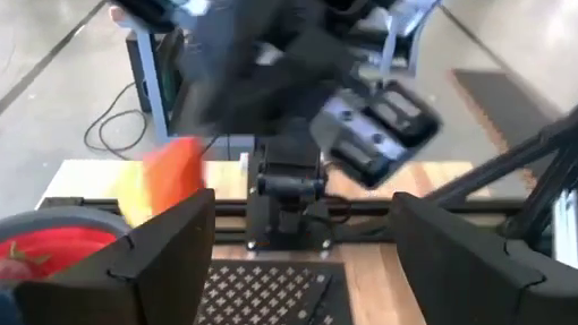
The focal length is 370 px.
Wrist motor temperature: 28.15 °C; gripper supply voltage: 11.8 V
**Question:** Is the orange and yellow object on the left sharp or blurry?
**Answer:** It's blurry

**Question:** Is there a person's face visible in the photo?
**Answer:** No

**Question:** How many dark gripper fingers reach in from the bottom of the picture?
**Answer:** Two

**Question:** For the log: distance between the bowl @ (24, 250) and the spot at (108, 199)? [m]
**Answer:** 0.30 meters

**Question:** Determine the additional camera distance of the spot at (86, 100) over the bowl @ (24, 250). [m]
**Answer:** 1.96 meters

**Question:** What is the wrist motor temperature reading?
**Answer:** The wrist motor temperature is 28.15 °C.

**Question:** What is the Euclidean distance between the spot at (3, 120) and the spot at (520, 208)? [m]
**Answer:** 2.52 meters

